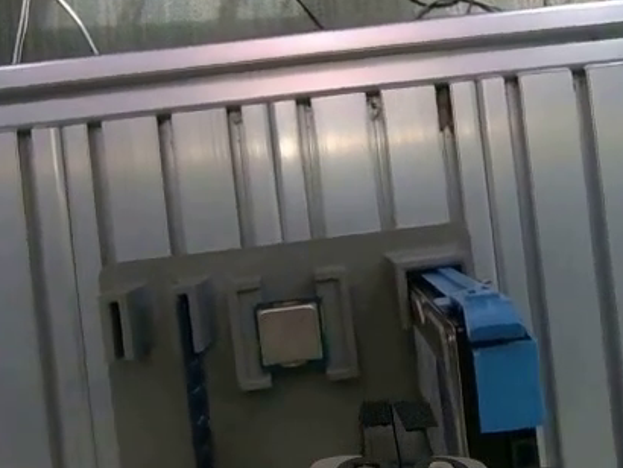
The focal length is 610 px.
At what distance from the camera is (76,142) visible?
1.144ft

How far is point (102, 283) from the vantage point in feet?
1.120

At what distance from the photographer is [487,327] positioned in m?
0.182

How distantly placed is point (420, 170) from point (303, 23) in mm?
922

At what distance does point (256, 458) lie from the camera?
0.339 metres

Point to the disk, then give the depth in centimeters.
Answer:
[487, 350], 18.2 centimeters

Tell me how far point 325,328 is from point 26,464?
0.188 meters

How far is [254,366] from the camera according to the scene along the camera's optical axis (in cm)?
33.0

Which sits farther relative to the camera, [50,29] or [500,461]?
[50,29]

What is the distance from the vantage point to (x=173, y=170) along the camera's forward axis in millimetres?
351

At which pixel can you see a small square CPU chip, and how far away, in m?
(284, 332), 0.325 m

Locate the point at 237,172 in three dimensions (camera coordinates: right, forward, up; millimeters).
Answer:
(-42, 352, 36)

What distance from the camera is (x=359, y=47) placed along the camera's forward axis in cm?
33.7

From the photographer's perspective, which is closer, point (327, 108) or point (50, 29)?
point (327, 108)

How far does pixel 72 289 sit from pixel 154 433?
0.093 meters

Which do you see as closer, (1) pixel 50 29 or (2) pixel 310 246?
(2) pixel 310 246

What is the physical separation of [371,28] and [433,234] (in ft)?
0.403

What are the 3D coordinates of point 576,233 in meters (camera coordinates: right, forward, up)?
(0.152, 0.337, 0.000)

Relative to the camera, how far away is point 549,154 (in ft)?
1.102
